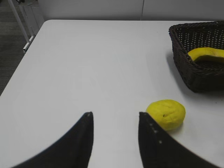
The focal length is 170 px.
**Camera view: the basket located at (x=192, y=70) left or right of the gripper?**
Right

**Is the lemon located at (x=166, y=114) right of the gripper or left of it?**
Right

